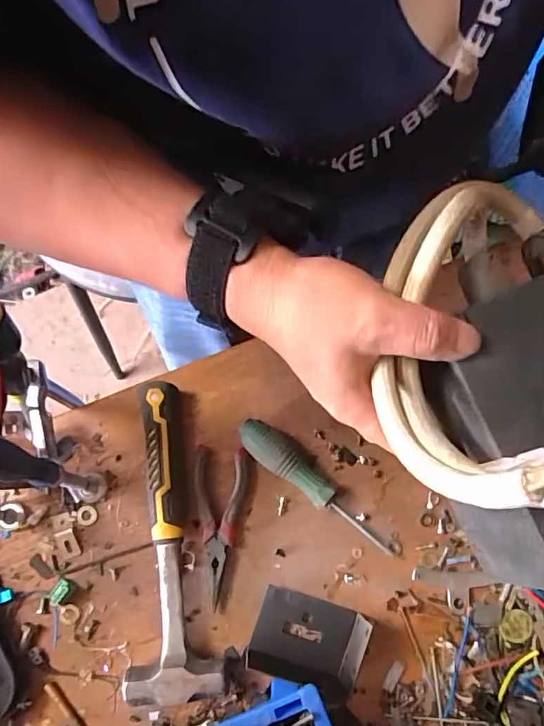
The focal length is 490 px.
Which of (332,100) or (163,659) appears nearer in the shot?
(332,100)

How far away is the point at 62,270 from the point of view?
2.792 feet

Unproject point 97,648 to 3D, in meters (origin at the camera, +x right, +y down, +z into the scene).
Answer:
(-0.166, 0.273, 0.419)

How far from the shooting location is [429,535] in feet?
1.473

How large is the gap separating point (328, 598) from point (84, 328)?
3.204 ft

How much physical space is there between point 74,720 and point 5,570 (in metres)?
0.157

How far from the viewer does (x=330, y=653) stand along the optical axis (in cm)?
40.8

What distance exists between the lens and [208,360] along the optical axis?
52.9 centimetres

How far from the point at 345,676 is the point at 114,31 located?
0.460 m

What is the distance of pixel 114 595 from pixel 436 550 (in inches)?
12.37

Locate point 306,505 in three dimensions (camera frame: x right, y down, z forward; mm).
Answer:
(35, 146, 463)

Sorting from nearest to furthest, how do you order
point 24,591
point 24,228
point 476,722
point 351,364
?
point 351,364, point 24,228, point 476,722, point 24,591

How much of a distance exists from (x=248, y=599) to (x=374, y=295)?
1.070 feet

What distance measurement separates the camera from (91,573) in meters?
0.442

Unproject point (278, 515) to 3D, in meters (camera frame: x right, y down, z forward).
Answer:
(0.007, 0.155, 0.459)

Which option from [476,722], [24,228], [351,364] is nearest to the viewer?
[351,364]

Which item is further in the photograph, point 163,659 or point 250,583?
point 250,583

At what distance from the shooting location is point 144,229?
262 millimetres

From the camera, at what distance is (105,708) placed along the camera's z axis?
396 mm

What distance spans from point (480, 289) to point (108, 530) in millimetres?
382

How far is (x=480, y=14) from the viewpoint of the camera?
0.916 feet

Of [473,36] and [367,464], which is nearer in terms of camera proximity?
[473,36]

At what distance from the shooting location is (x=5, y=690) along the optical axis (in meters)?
0.391
